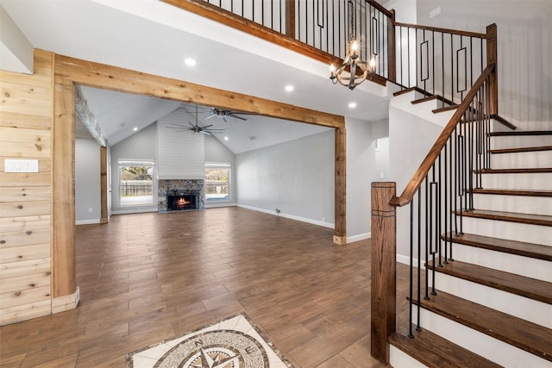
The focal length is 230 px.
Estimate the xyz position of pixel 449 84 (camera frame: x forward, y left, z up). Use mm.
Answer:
(3973, -2968, 1709)

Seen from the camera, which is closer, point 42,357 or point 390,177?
point 42,357

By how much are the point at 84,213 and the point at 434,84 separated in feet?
30.2

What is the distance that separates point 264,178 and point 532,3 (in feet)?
24.6

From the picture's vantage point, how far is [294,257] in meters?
3.96

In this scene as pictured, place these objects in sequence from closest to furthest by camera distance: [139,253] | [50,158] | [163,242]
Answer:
[50,158]
[139,253]
[163,242]

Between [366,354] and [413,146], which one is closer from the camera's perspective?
[366,354]

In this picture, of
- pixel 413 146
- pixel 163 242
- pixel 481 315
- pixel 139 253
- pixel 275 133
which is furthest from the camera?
pixel 275 133

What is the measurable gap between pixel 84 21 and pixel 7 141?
1331 mm

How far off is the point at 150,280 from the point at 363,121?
15.8 ft

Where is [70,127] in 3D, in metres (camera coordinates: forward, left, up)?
(2.37, 2.09, 0.57)

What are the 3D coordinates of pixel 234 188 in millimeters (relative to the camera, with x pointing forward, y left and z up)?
(11445, 2058, -212)

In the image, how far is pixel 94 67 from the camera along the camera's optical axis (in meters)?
2.45

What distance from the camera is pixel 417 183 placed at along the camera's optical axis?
1.53m

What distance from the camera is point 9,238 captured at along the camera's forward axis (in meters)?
2.12

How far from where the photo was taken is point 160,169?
930 centimetres

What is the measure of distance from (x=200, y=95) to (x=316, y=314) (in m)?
2.90

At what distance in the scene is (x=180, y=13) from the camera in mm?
1941

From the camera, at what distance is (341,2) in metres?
4.40

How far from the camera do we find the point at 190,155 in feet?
32.6

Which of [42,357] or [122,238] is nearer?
[42,357]

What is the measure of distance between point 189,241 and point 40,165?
10.1 ft

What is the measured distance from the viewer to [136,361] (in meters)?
1.69
